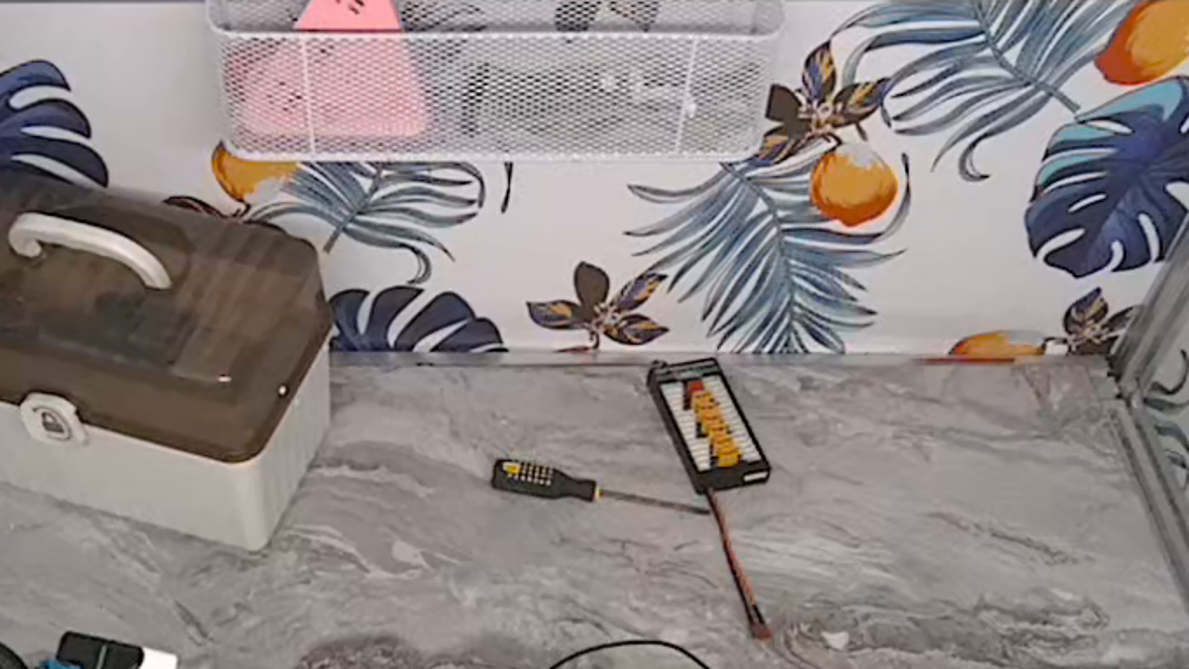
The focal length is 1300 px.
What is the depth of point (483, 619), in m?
1.05
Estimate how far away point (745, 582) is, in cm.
107.6
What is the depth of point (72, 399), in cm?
99.6
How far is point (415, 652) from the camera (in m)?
1.03
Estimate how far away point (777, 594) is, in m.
1.07
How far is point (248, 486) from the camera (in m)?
1.01
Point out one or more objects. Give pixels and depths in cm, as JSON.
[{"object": "white box brown lid", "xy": [150, 356], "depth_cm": 94.2}, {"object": "red black cable", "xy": [756, 619], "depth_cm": 105.0}, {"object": "black board yellow connectors", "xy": [698, 405], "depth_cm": 118.1}, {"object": "black yellow screwdriver", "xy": [507, 471], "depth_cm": 111.9}]
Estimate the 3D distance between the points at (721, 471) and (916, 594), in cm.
19.0
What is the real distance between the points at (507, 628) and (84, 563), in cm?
36.0
